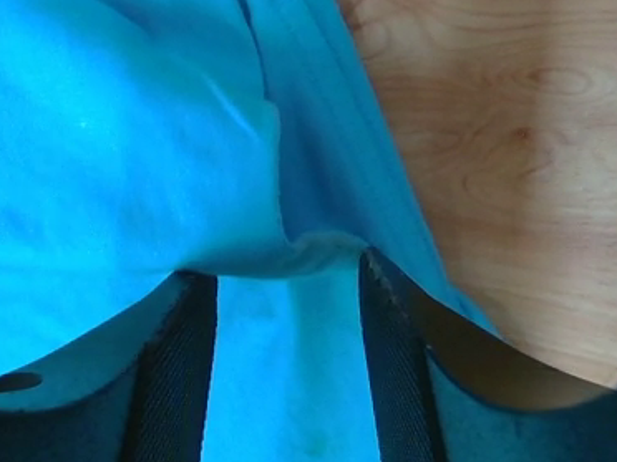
The distance from the camera to the shirt seen at <20, 116> is 15.9 cm.
Looking through the camera, point <493, 80> is about 14.4 cm away.
In this image, the depth of point <242, 25> is roughly 14.5 cm.
The camera is separated from point <427, 285> by 16.0 cm.
From the camera's viewpoint, the closer of point <15, 439> and point <543, 211> is point <15, 439>.
